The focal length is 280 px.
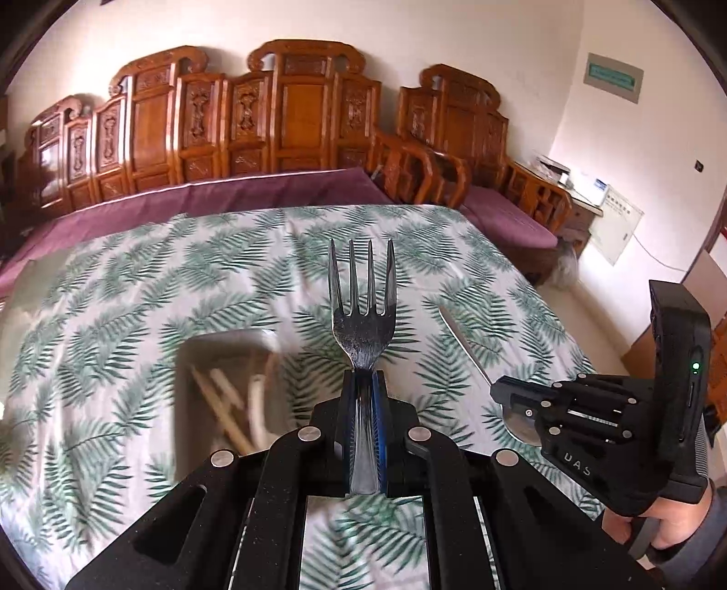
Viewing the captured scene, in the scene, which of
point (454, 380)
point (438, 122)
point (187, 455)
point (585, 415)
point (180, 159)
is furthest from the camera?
point (438, 122)

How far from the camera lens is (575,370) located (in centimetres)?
39.0

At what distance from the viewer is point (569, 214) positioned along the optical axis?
1017 millimetres

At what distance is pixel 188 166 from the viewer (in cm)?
97.1

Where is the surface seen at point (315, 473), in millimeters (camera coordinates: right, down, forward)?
(-14, 50, 66)

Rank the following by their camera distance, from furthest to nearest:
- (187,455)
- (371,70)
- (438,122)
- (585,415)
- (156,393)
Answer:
(438,122)
(371,70)
(156,393)
(187,455)
(585,415)

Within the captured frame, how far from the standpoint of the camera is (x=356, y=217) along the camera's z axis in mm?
639

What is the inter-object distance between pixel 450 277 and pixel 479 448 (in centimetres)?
32.5

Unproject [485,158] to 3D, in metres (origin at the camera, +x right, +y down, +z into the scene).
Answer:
(0.683, -0.782, 1.357)

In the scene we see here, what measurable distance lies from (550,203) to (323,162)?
112.2 cm

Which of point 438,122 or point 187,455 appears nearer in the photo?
point 187,455

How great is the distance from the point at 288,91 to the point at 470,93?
0.927 m

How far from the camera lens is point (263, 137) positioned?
102.4cm

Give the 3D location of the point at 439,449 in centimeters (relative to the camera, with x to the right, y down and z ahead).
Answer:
(2.1, 4.3, 6.9)

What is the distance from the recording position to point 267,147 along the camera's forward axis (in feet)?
3.455

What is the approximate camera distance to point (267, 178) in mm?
1035

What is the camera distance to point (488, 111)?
121.2cm

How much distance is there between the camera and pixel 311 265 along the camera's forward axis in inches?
19.03

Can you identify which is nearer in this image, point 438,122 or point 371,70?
point 371,70

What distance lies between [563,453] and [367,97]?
54.24 inches

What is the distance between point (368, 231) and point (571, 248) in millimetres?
1558

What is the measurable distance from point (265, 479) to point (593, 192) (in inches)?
80.04

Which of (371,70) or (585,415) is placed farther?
(371,70)
